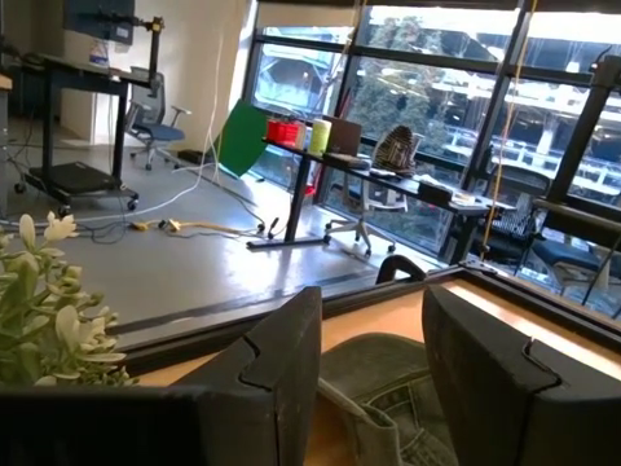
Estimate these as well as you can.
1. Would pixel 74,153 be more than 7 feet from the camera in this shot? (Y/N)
Y.
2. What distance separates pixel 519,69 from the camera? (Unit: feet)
Approximately 10.5 feet.
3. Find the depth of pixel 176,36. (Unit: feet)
Approximately 14.9 feet.
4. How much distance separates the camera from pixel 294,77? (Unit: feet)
Approximately 14.7 feet.
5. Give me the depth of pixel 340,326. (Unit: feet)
Approximately 1.7 feet.
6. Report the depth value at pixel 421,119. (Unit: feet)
Approximately 12.1 feet.
